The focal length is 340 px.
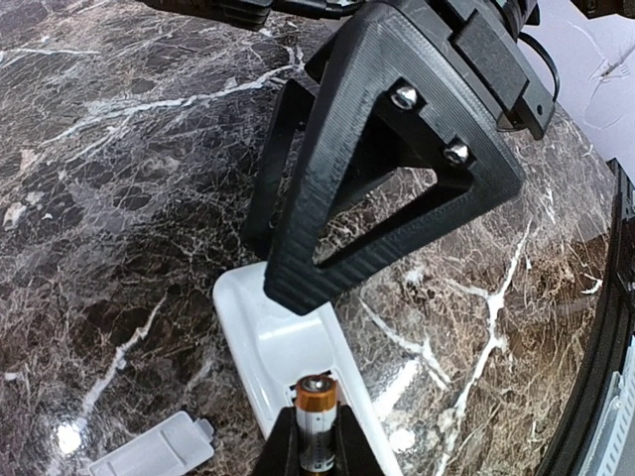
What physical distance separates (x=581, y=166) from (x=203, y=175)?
44.5 centimetres

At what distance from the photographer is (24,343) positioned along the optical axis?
0.371ft

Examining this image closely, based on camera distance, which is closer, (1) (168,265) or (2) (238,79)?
(1) (168,265)

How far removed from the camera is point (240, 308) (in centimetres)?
13.7

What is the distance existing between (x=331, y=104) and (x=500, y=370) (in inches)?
7.64

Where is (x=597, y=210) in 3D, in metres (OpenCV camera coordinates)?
(0.349, -0.035, 0.308)

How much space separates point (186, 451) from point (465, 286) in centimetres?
18.0

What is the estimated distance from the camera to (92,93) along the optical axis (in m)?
0.173

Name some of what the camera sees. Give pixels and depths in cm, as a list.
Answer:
- battery (317, 428): 7.6 cm

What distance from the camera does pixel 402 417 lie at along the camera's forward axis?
0.153 meters

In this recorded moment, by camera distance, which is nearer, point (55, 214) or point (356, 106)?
point (356, 106)

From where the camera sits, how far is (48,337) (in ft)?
0.390

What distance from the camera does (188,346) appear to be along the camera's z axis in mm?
139

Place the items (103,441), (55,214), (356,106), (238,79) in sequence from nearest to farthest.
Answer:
(356,106) < (103,441) < (55,214) < (238,79)

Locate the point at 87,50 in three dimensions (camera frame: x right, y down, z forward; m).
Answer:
(-0.162, -0.138, 0.186)

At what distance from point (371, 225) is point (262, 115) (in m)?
0.096

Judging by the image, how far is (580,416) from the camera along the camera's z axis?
186 millimetres

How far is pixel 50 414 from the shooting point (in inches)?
4.17
